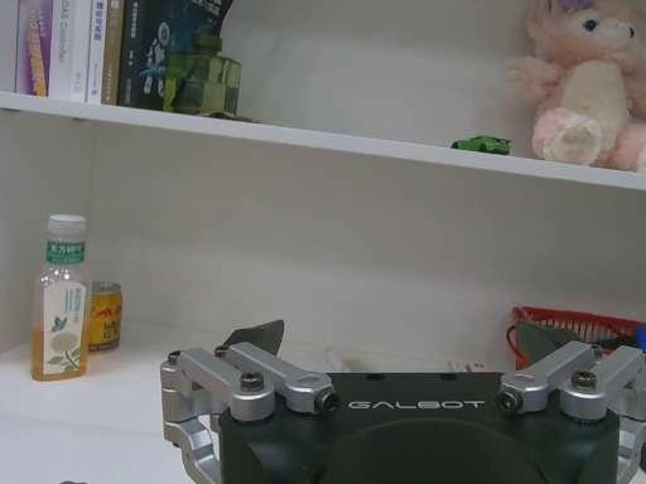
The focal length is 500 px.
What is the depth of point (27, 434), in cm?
50.3
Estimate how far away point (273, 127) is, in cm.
57.0
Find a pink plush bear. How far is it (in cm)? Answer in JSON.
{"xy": [588, 90], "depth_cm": 67.4}
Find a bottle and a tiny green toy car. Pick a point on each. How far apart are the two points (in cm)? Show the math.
Bottle: pixel (63, 285), depth ≈ 60.5 cm
Tiny green toy car: pixel (490, 145), depth ≈ 61.2 cm
Difference across the image ≈ 55.2 cm
Depth difference = 61.2 - 60.5 = 0.7 cm
Total distance = √(difference across the image² + depth difference²) = √(55.2² + 0.7²) = 55.2 cm
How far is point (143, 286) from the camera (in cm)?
84.1
